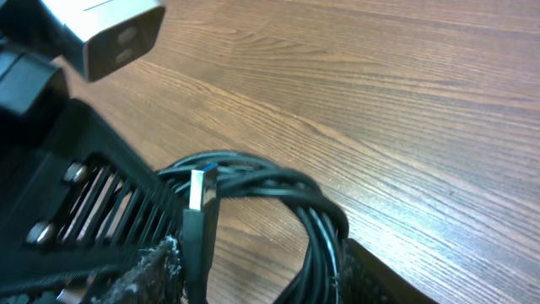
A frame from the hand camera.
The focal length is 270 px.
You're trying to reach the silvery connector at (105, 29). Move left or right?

Left.

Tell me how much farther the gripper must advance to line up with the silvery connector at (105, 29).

About 0.046 m.

